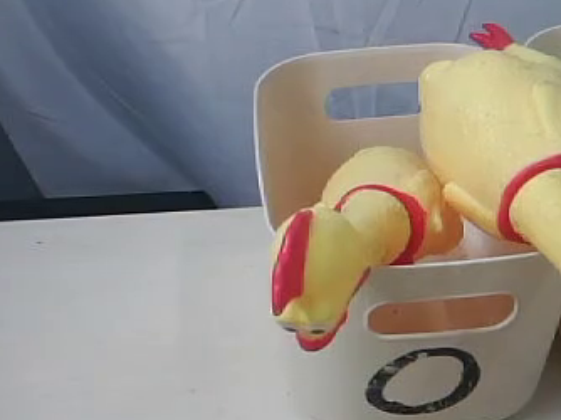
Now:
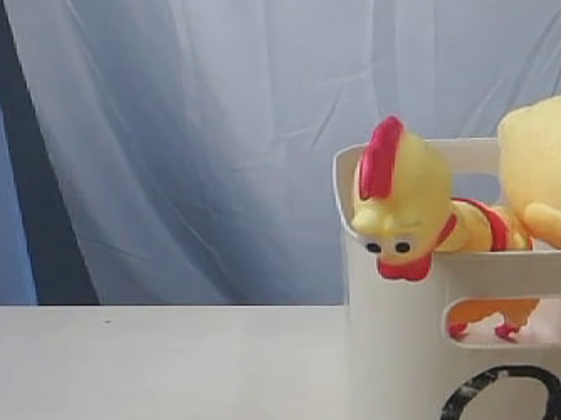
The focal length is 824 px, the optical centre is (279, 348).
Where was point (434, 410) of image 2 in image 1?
[360, 385]
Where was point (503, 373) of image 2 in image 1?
[421, 355]
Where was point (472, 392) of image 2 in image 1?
[394, 370]
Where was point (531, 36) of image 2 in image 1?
out of view
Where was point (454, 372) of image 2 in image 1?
[377, 356]
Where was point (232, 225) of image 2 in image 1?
[156, 95]
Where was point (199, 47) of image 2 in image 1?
out of view
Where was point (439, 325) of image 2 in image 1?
[361, 322]
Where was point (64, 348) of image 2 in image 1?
[1, 282]
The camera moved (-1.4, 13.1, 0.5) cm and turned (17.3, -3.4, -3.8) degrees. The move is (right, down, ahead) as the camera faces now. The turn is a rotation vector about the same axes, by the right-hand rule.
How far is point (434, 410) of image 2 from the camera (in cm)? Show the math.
Match in image 1: (360, 385)
Lens distortion: small
With the camera's turn undone = (360, 385) rotated by (-17.3, 3.4, 3.8) degrees = (405, 655)
Shift in y = 655 - 410 = 245 px
Pixels from centre = 655 - 348 = 307 px
Depth = (focal length * move down - pixels from centre * move ahead) / shift = (824 * 13.1 - 307 * 0.5) / 245 = (10794.4 - 153.5) / 245 = 10640.9 / 245 = 43.4 cm
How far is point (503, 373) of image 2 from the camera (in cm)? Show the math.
Match in image 1: (421, 355)
Lens distortion: small
With the camera's turn undone = (421, 355) rotated by (-17.3, 3.4, 3.8) degrees = (472, 626)
Shift in y = 626 - 373 = 253 px
Pixels from centre = 626 - 348 = 278 px
Depth = (focal length * move down - pixels from centre * move ahead) / shift = (824 * 13.1 - 278 * 0.5) / 253 = (10794.4 - 139) / 253 = 10655.4 / 253 = 42.1 cm
